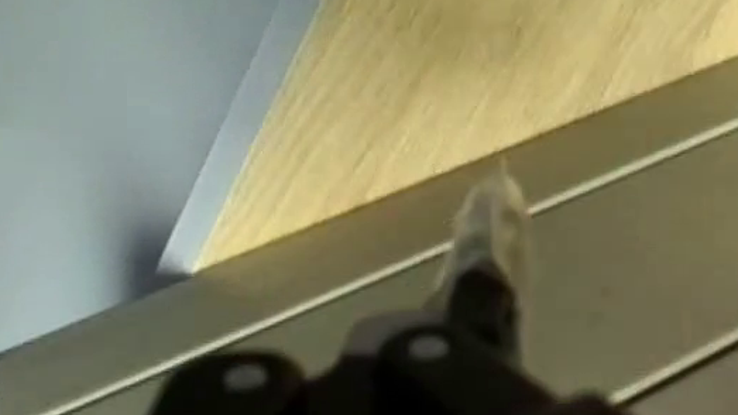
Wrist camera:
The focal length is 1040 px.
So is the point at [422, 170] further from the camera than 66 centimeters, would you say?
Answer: No.
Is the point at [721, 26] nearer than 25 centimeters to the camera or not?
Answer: No.
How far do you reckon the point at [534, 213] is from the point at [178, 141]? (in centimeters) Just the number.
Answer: 13.1
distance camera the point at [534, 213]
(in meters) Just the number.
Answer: 0.352
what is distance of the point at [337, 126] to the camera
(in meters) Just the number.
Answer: 0.355
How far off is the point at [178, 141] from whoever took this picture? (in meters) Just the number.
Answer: 0.391
